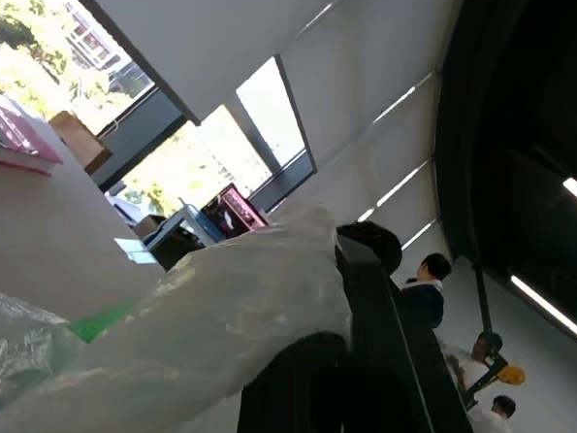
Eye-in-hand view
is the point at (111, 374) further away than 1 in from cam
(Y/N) Y
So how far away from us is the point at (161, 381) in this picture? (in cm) 7.2 cm
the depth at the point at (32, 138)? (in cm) 64.1 cm
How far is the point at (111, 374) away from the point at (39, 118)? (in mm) 928 mm
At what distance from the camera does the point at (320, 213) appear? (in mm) 87 mm
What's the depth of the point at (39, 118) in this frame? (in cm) 81.5 cm
